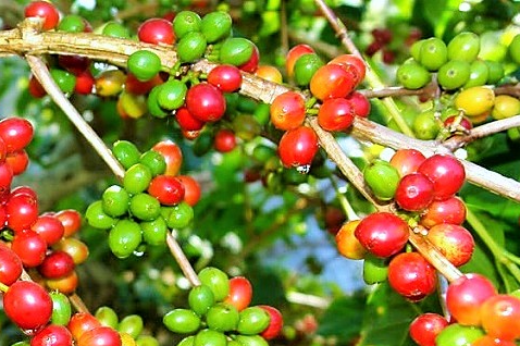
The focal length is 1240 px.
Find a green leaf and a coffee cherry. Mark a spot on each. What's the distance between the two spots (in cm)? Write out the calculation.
Green leaf: at (386, 345), depth ~ 49.1 cm
Coffee cherry: at (382, 234), depth ~ 33.7 cm
Difference across the image ~ 4.6 cm
Depth difference = 49.1 - 33.7 = 15.4 cm
Distance = sqrt(difference across the image**2 + depth difference**2) = sqrt(4.6**2 + 15.4**2) = 16.1 cm
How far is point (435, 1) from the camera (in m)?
0.558
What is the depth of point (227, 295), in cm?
40.5
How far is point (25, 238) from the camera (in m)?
0.377
